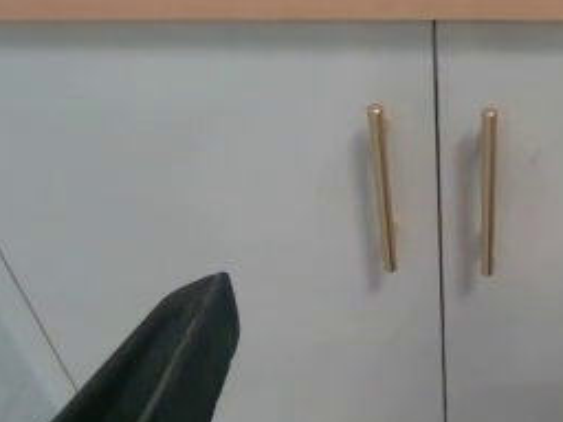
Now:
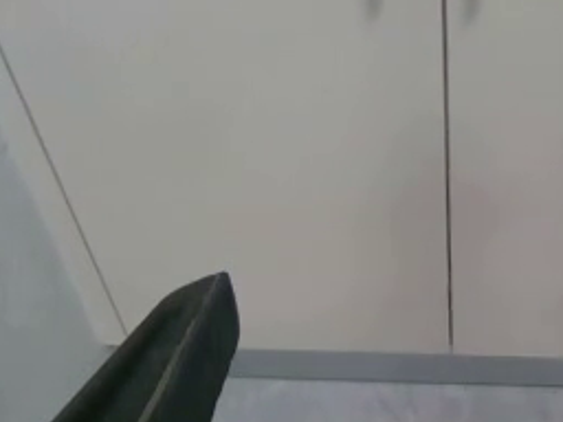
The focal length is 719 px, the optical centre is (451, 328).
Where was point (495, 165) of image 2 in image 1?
[488, 398]
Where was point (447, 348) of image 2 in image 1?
out of view
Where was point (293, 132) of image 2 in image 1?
[298, 373]
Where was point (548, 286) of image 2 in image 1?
out of view
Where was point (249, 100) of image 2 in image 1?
[256, 349]
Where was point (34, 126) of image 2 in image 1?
[54, 364]
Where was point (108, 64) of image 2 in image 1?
[125, 323]
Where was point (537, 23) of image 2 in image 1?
[525, 301]
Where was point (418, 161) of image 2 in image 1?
[415, 394]
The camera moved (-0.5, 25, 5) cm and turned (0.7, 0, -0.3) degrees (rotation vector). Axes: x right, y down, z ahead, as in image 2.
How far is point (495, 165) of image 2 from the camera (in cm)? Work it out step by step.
In image 1: (488, 398)
Lens distortion: small
Without the rotation = (488, 398) rotated by (-0.7, 0, 0.3) degrees = (488, 407)
Parallax in y = 407 - 165 = 242 px
Pixels from centre = 407 - 328 = 79 px
Depth = (focal length · move down - pixels from centre · move ahead) / parallax = (719 · 25 - 79 · 5) / 242 = (17975 - 395) / 242 = 17580 / 242 = 72.6 cm
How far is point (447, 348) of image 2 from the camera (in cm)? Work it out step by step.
In image 1: out of view, so can't triangulate
Estimated depth ≈ 91.7 cm
